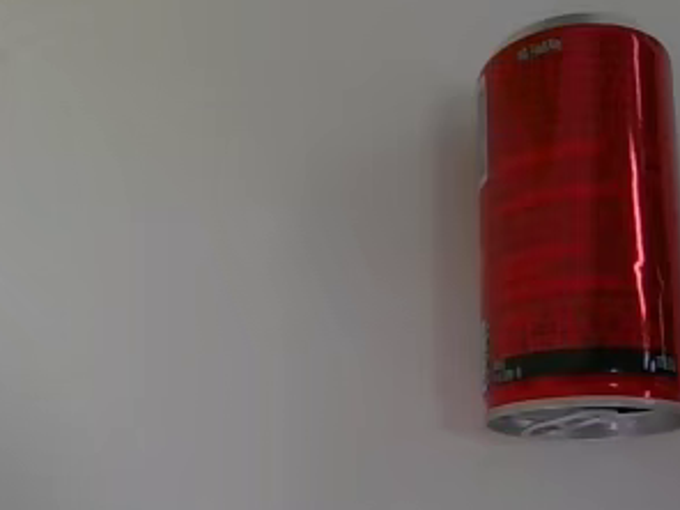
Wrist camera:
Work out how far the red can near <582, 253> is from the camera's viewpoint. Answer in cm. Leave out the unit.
21.8

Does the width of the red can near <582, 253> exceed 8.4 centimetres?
Nope.

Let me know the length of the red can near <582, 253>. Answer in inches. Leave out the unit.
4.3

